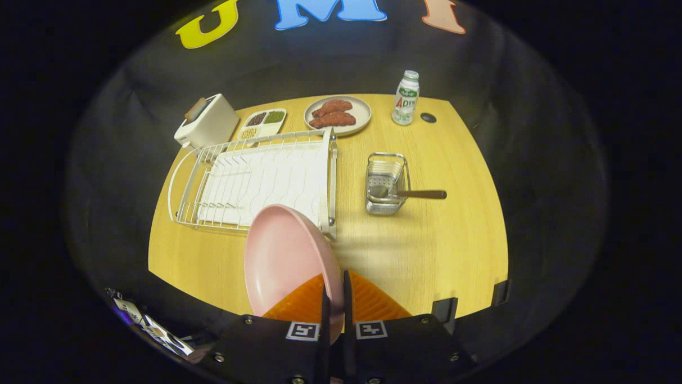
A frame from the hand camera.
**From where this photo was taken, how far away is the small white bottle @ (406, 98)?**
Approximately 0.379 m.

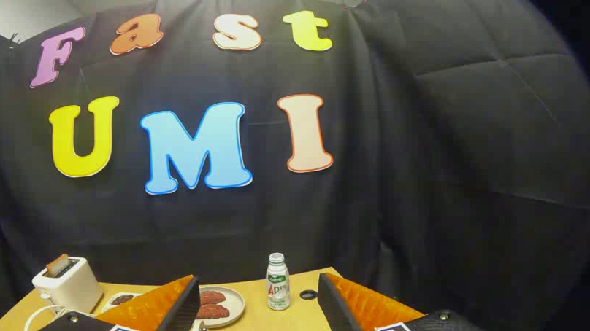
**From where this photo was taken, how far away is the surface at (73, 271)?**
Approximately 0.348 m.

